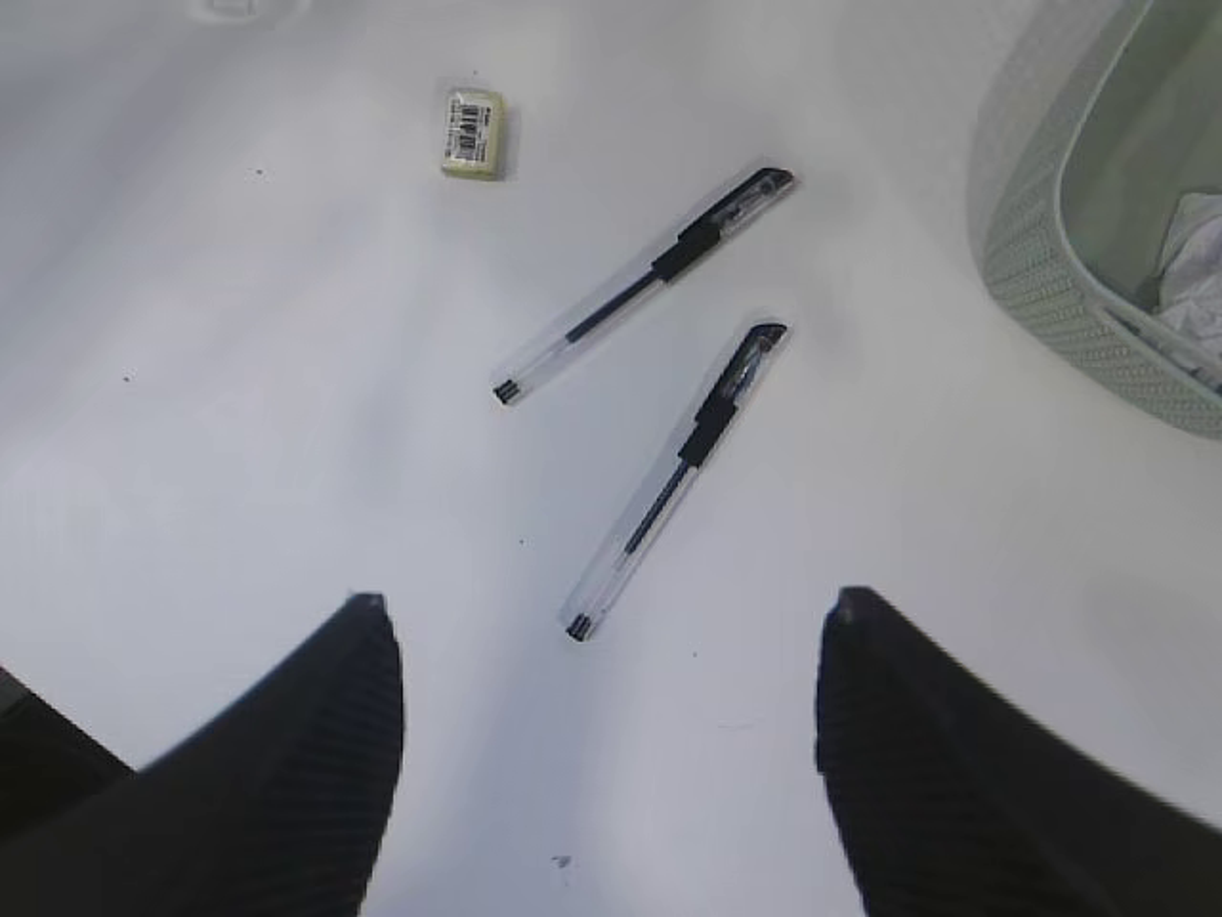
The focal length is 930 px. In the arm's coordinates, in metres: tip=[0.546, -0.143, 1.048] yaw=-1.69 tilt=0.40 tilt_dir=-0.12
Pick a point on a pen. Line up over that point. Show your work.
Pen: at (617, 562)
Where the gripper would land: (593, 470)
Error right in the picture ≈ 0.009 m
Error up in the picture ≈ -0.037 m
Picture right, in the arm's axes = (cos(yaw), sin(yaw)) = (cos(-1.69), sin(-1.69)) = (-0.119, -0.993)
Picture up, in the arm's axes = (-sin(yaw), cos(yaw)) = (0.993, -0.119)
Move = error right × picture right + error up × picture up = 0.009 × (-0.119, -0.993) + (-0.037) × (0.993, -0.119) = (-0.038, -0.005) m
Target = tip + move = (0.546, -0.143) + (-0.038, -0.005) = (0.508, -0.148) m
Length of the move = √((-0.038)² + (-0.005)²) = 0.038 m
Already lined up (within 0.02 m)? 0.038 ≥ 0.02, so no
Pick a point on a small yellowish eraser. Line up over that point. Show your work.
Small yellowish eraser: at (472, 109)
Where the gripper would land: (593, 470)
Error right in the picture ≈ -0.048 m
Error up in the picture ≈ 0.146 m
Picture right, in the arm's axes = (cos(yaw), sin(yaw)) = (cos(-1.69), sin(-1.69)) = (-0.119, -0.993)
Picture up, in the arm's axes = (-sin(yaw), cos(yaw)) = (0.993, -0.119)
Move = error right × picture right + error up × picture up = -0.048 × (-0.119, -0.993) + 0.146 × (0.993, -0.119) = (0.151, 0.030) m
Target = tip + move = (0.546, -0.143) + (0.151, 0.030) = (0.697, -0.113) m
Length of the move = √(0.151² + 0.030²) = 0.154 m
Already lined up (within 0.02 m)? 0.154 ≥ 0.02, so no
